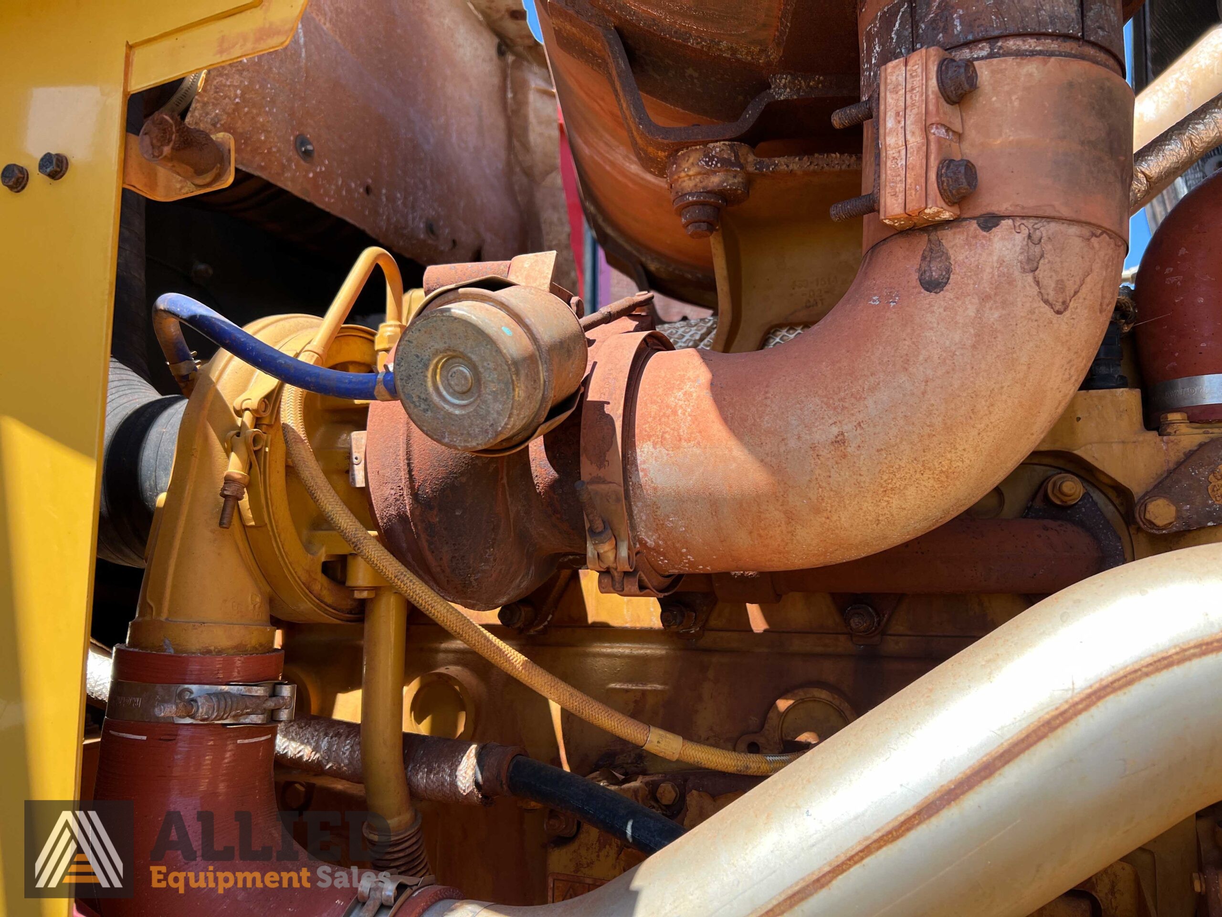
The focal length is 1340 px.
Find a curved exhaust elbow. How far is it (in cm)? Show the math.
Position in the image: (832, 387)
Edges: (447, 594), (1132, 166)
Size in pixels = sqrt((1132 - 447)^2 + (594 - 166)^2) = 808 px
Actual size ≈ 41.1 cm
Distance = focal length * actual size / size in pixels = 1340 * 41.1 / 808 = 68.2 cm
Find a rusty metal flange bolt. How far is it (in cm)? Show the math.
Position in the image: (706, 185)
Edges: (687, 232), (726, 143)
Size in pixels = sqrt((726 - 687)^2 + (232 - 143)^2) = 97 px
Actual size ≈ 6.2 cm
Distance = focal length * actual size / size in pixels = 1340 * 6.2 / 97 = 85.6 cm
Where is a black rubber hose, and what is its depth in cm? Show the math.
Position in the image: (134, 462)
Edges: (122, 562), (142, 379)
Size in pixels = sqrt((142 - 122)^2 + (562 - 379)^2) = 184 px
Actual size ≈ 11.6 cm
Distance = focal length * actual size / size in pixels = 1340 * 11.6 / 184 = 84.5 cm
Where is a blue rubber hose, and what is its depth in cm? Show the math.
Position in the image: (253, 355)
Edges: (153, 321), (395, 399)
Size in pixels = sqrt((395 - 153)^2 + (399 - 321)^2) = 254 px
Actual size ≈ 13.9 cm
Distance = focal length * actual size / size in pixels = 1340 * 13.9 / 254 = 73.3 cm
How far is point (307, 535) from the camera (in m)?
0.799
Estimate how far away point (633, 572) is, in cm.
72.4
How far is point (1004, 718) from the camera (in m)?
0.596
